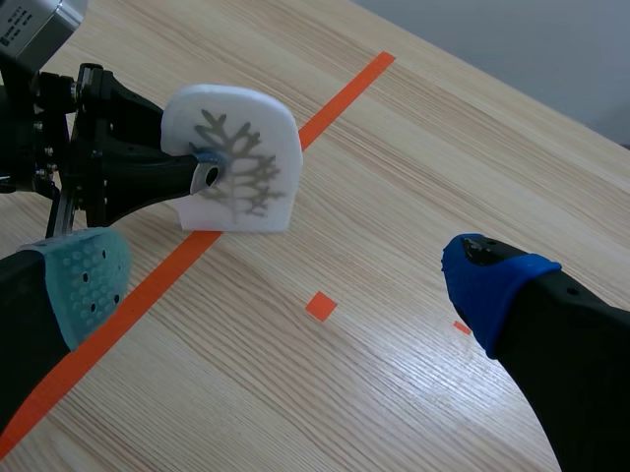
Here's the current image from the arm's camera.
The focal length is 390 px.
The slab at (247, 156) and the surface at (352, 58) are 27.7 cm apart.
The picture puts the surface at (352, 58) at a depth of 46.8 cm.
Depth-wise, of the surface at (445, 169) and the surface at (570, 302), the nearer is the surface at (570, 302).
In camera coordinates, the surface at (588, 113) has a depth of 128.7 cm.
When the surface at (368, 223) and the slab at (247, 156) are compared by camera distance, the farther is the surface at (368, 223).
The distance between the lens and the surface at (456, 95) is 46.5 cm.
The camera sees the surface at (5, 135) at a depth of 19.7 cm.
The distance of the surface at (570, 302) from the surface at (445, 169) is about 35.1 cm.
